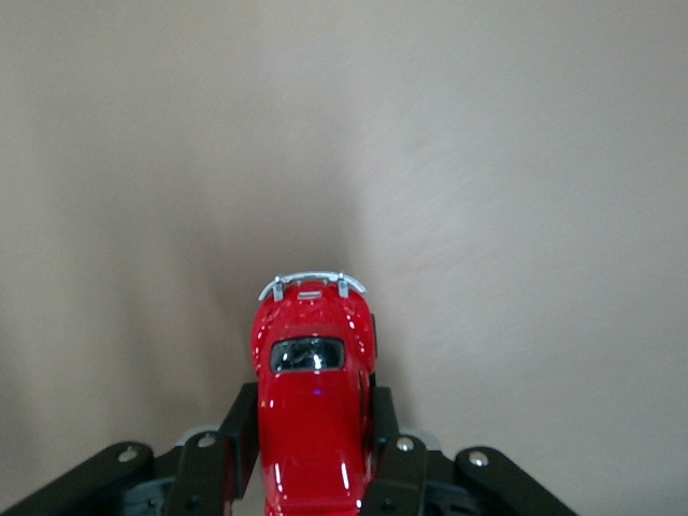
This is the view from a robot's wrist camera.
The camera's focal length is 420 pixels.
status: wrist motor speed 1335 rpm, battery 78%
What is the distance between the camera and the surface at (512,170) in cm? roughly 17.9 cm
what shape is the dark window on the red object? rounded rectangle
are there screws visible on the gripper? Yes, there are silver screw heads on the black gripper parts.
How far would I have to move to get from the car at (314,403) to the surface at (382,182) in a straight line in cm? roughly 9.5 cm
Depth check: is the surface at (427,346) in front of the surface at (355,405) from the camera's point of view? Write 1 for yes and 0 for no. 0
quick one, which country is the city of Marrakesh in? Morocco
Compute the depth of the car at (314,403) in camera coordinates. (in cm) roughly 13.3 cm
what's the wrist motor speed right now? 1335 rpm
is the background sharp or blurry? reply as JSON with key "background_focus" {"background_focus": "blurry"}
